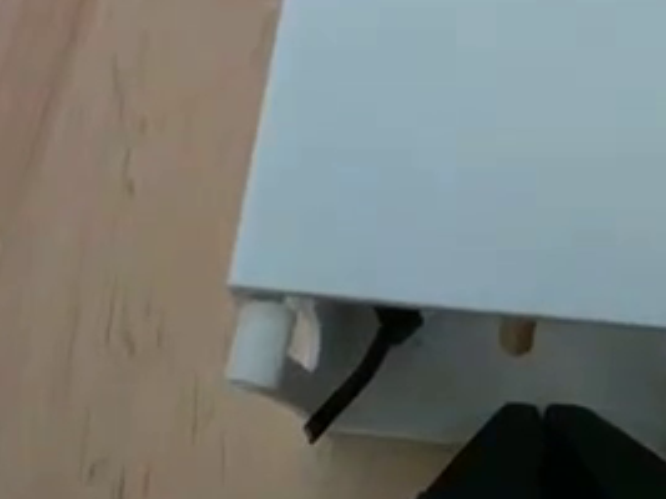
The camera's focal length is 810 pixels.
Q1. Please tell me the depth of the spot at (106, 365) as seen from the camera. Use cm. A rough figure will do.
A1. Approximately 11 cm.

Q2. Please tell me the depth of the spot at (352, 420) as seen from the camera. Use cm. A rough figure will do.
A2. Approximately 11 cm.

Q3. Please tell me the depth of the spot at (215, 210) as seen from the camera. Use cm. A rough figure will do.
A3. Approximately 12 cm.

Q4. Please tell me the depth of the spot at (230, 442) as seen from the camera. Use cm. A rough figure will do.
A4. Approximately 11 cm.

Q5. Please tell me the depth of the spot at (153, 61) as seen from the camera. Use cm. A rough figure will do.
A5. Approximately 13 cm.

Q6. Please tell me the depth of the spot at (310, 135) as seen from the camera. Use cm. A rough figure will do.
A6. Approximately 9 cm.

